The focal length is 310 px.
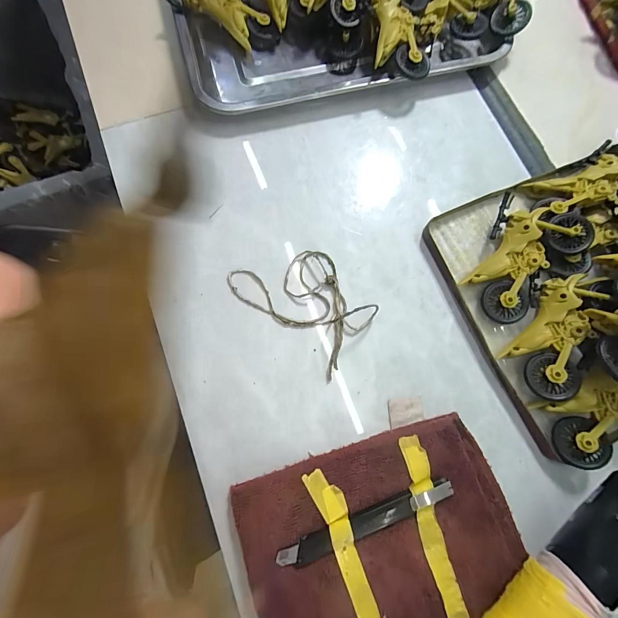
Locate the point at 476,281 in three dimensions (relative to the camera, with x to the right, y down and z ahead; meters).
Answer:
(0.150, -0.025, 0.274)

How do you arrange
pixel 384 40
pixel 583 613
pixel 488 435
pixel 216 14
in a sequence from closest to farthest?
pixel 583 613 → pixel 488 435 → pixel 384 40 → pixel 216 14

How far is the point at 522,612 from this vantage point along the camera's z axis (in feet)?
0.655

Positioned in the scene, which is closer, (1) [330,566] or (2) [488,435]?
(1) [330,566]

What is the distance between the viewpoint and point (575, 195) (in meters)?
0.286

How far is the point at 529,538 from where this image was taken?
9.38 inches

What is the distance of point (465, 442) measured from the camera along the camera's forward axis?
0.817 ft

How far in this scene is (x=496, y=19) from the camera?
0.331 meters

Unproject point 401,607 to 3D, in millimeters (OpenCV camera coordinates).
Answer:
(67, 218, 223)

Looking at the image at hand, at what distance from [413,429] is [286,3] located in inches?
17.83

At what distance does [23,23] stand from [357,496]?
802 millimetres

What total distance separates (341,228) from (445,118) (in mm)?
175

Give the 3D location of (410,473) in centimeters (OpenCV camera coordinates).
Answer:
(8.0, 12.9, 24.0)

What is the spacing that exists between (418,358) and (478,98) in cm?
30.4

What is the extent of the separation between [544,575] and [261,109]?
441 mm

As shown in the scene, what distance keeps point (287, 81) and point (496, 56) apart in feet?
0.754

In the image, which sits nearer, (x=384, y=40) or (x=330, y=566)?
(x=330, y=566)

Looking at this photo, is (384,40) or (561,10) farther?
(561,10)

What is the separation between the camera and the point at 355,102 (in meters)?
0.323

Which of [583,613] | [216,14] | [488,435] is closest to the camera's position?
[583,613]

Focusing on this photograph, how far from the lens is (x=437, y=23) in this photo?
32.8 cm

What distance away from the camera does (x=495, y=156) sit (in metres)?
0.319

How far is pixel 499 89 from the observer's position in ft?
1.145
